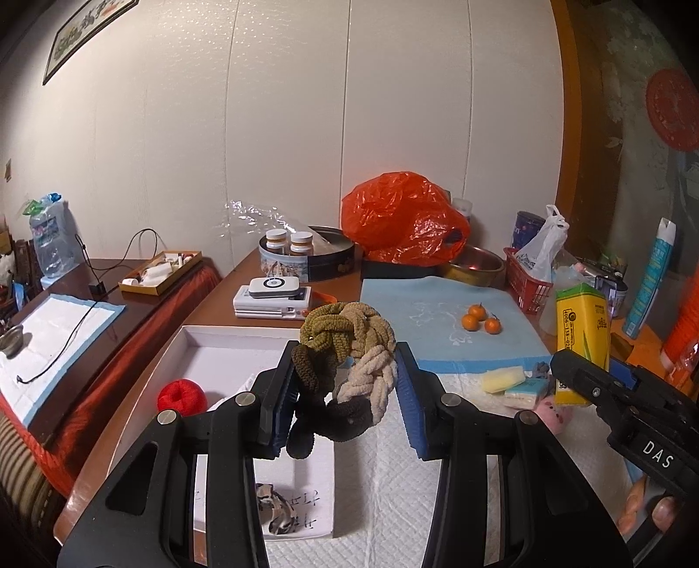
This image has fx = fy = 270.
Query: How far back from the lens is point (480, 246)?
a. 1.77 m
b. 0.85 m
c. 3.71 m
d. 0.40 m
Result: b
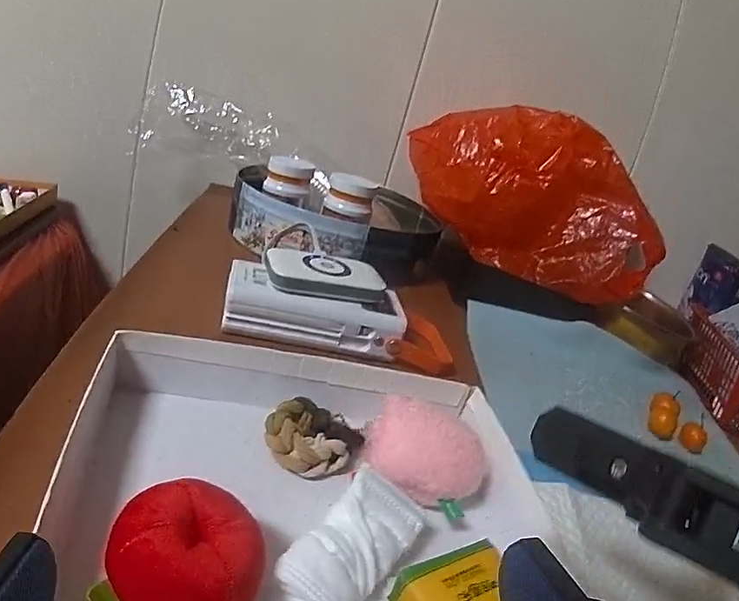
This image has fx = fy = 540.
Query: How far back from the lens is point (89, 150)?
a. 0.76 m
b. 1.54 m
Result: a
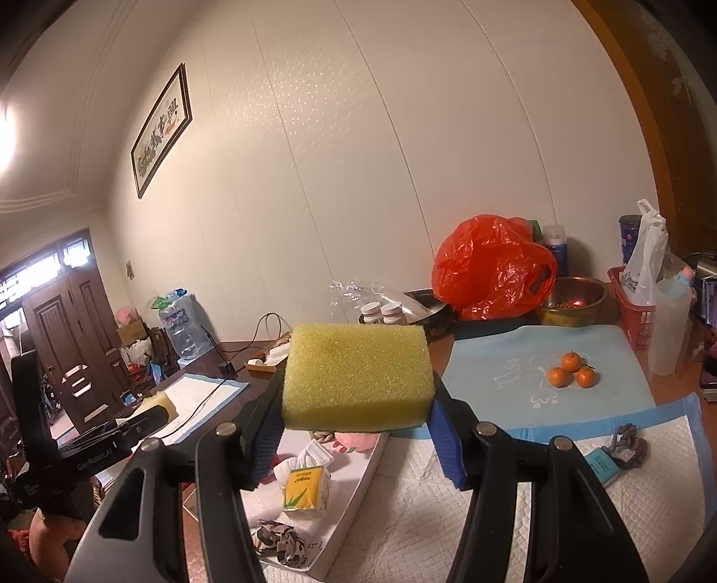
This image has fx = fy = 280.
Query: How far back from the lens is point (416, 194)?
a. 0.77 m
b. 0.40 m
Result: a
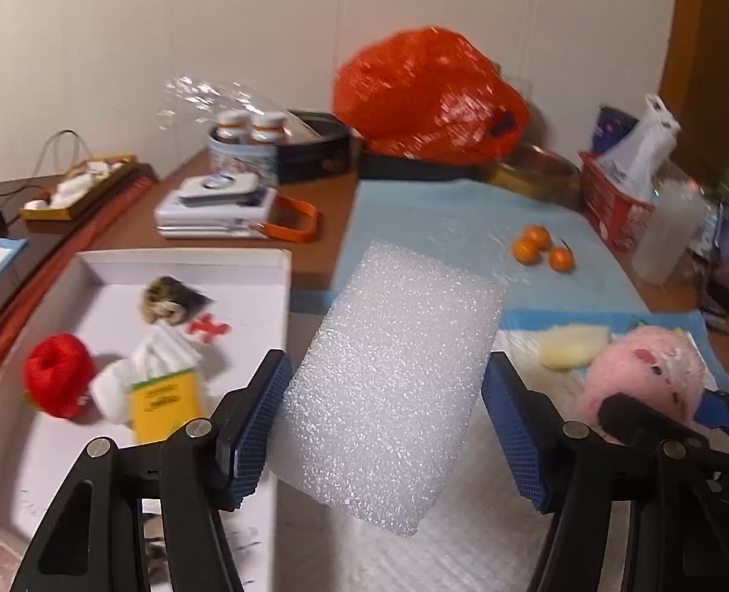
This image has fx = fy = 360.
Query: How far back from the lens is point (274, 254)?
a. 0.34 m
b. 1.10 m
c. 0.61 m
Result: a
